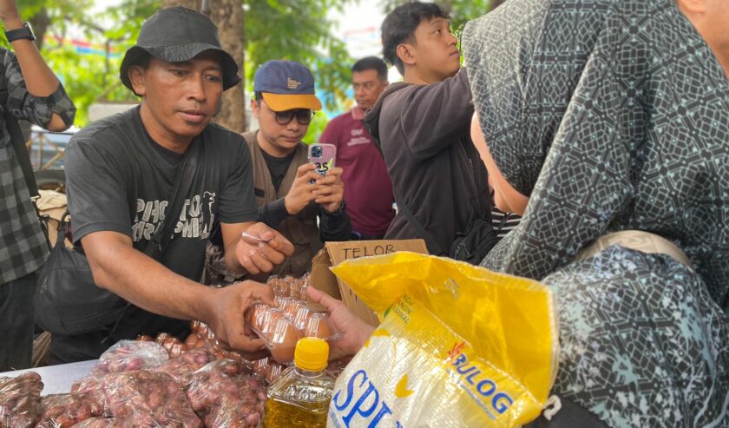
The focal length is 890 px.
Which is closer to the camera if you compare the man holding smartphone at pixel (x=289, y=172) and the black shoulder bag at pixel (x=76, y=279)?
Closer: the black shoulder bag
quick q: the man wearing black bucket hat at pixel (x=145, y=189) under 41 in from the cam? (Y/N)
N
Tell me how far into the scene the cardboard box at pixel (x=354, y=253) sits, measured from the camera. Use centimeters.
Estimated at 210 cm.
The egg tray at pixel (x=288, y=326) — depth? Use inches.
About 72 in.
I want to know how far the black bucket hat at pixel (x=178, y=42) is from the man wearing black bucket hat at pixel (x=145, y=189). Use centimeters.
~38 cm
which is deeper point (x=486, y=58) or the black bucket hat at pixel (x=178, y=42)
The black bucket hat at pixel (x=178, y=42), by depth.
